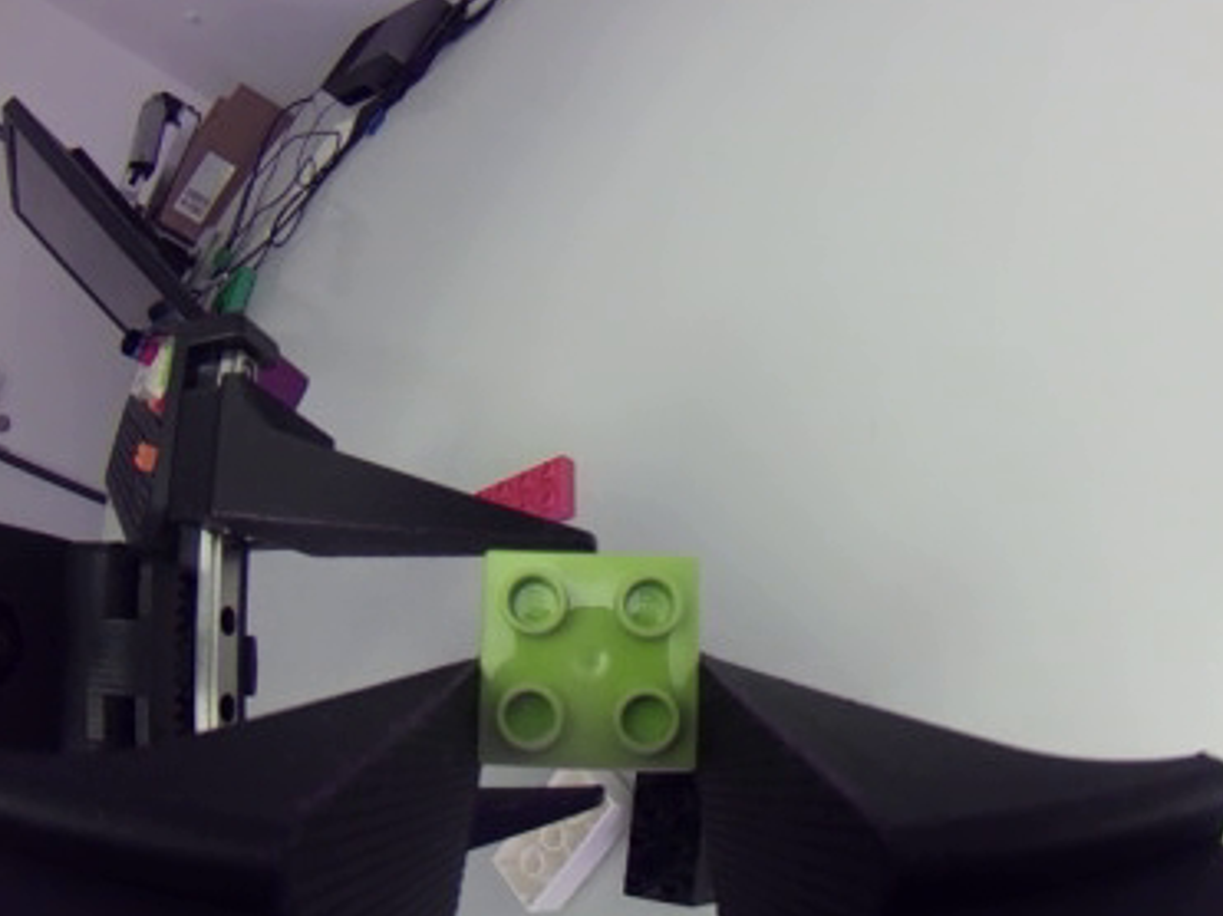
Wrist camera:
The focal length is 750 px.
<question>Please work out how wide the lime-green two-by-two brick at (595, 614) is. (in millimeters) Roughly is fine. Return JSON.</question>
<answer>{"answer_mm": 31}</answer>
